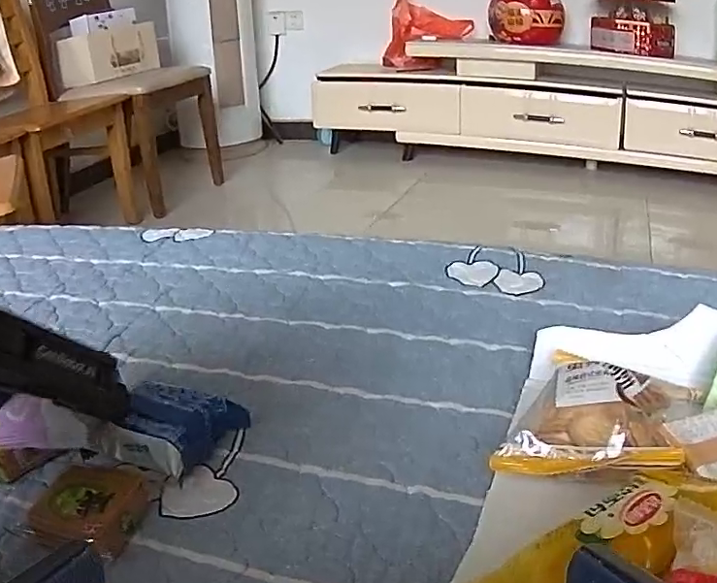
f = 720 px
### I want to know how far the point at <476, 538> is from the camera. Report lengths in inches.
Roughly 11.1 inches from the viewpoint.

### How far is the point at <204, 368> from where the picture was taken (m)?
Somewhere near 0.425 meters.

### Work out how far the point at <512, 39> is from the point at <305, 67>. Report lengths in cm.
They're about 92.8 centimeters apart.

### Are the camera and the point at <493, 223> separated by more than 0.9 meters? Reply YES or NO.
YES.

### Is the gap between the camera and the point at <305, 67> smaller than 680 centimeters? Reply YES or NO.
YES.

